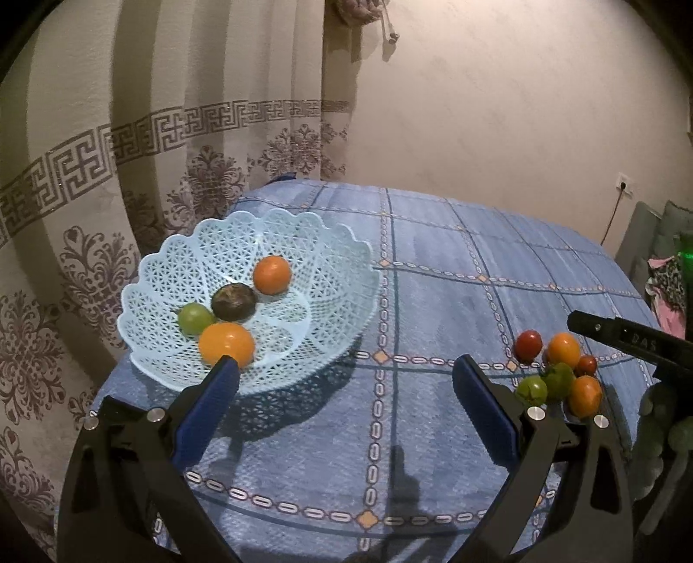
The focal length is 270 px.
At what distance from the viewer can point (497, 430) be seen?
2.61 inches

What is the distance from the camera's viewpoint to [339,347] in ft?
0.52

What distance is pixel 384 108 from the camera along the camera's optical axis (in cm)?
92.6

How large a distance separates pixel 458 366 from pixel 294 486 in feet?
0.40

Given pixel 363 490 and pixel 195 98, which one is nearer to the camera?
pixel 363 490

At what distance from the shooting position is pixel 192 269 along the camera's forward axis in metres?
0.24

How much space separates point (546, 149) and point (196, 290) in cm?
137.5

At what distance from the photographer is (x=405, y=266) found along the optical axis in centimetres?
30.6

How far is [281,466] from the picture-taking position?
136 millimetres

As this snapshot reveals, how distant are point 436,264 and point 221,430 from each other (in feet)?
0.95

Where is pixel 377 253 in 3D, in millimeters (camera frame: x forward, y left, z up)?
(323, -40, 37)

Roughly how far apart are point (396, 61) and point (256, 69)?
0.72 metres

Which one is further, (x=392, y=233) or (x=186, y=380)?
(x=392, y=233)

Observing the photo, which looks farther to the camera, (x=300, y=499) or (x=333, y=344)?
(x=333, y=344)

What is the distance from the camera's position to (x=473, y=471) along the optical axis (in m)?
0.14

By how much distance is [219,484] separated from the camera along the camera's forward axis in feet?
0.39

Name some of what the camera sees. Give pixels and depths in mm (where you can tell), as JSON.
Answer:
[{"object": "light blue lattice basket", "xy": [329, 269], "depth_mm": 259}, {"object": "dark fruit", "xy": [234, 302], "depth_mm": 215}, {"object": "patterned curtain", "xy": [108, 173]}, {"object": "green fruit", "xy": [194, 318], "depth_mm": 196}, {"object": "yellow-orange fruit", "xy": [226, 345], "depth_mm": 172}]

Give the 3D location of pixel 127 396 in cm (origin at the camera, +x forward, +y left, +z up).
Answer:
(14.7, 17.5, -9.0)
